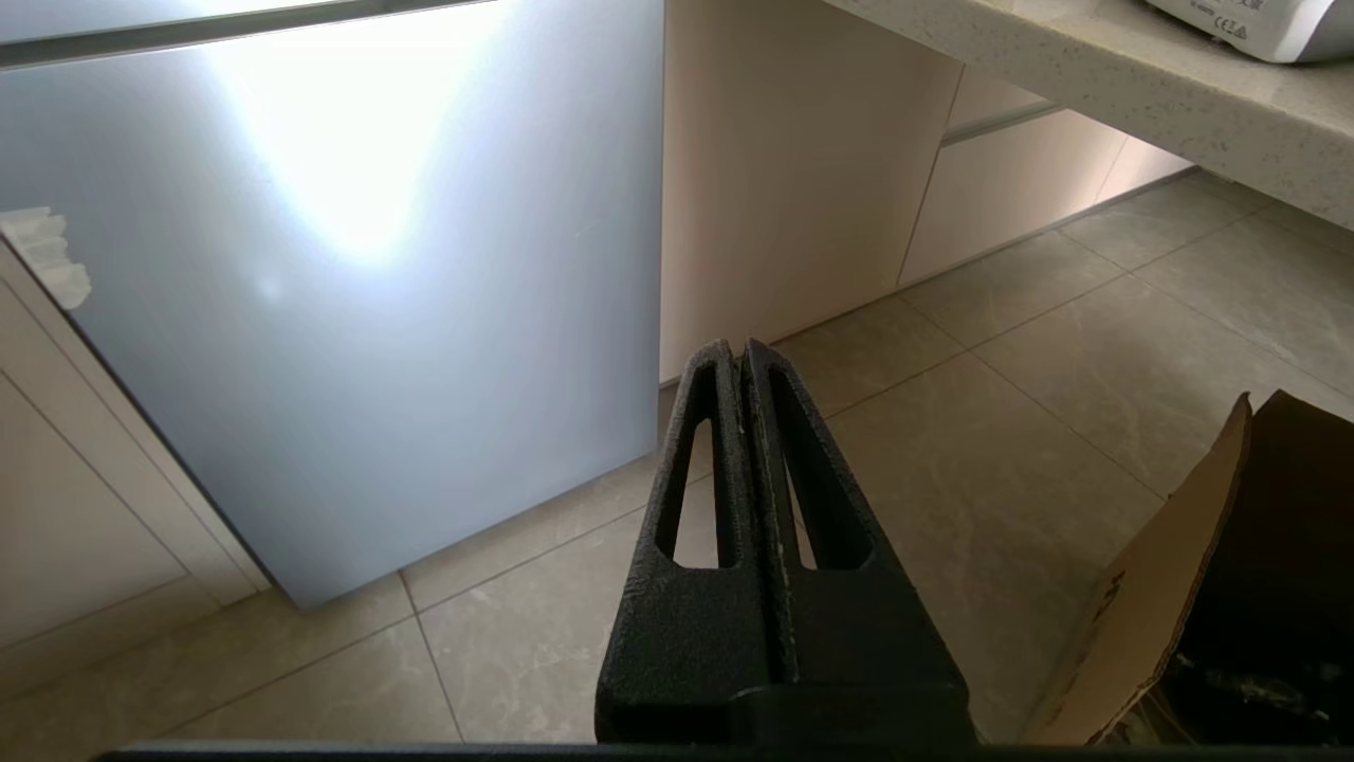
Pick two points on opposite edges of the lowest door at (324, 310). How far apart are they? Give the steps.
True size ~ 62.2 cm
Edges: (83, 331), (659, 283)
Size in the image = sqrt((659 - 83)**2 + (331 - 283)**2) = 578 px
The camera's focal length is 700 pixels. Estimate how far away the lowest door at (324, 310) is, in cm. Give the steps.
Distance = focal length * true size / size in the image = 700 * 62.2 / 578 = 75.3 cm
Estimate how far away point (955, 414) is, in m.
1.346
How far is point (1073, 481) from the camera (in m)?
1.238
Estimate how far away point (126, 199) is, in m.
0.582
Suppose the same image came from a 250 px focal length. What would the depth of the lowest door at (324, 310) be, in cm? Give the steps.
Distance = focal length * true size / size in the image = 250 * 62.2 / 578 = 26.9 cm
